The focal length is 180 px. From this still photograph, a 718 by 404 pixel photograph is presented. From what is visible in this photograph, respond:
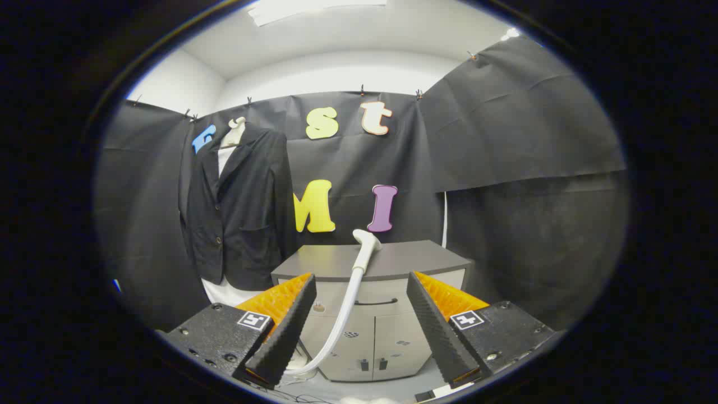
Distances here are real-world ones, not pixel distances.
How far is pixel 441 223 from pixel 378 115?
0.811m

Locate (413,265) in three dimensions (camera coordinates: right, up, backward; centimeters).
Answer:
(13.1, -18.2, -44.3)

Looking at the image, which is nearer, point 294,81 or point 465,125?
point 465,125

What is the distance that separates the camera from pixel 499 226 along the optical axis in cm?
56.4

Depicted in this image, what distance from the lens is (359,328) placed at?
389 millimetres

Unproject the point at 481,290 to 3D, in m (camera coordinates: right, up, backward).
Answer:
(0.545, -0.459, -0.613)

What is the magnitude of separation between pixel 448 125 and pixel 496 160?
353mm

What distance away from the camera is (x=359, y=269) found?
40.9 cm

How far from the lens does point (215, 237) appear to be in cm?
42.7

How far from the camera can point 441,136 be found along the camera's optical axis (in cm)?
80.0

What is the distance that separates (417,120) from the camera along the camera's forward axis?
96.4cm

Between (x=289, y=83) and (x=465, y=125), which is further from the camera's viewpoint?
(x=289, y=83)

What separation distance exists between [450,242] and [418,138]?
2.293ft

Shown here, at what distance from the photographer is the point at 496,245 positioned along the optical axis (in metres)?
0.572

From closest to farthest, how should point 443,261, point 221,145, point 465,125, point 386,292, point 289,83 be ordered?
point 386,292 < point 443,261 < point 221,145 < point 465,125 < point 289,83

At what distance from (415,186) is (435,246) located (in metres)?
0.476

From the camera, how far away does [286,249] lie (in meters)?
0.553

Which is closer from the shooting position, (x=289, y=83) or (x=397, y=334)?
(x=397, y=334)

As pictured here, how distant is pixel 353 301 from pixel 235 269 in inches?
15.64

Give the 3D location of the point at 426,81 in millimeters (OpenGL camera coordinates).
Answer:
(456, 1044, -959)

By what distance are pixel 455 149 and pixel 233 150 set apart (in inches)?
36.09

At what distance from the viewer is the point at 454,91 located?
61.4 cm

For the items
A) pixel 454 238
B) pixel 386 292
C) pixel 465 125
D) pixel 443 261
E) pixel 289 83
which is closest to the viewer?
pixel 386 292
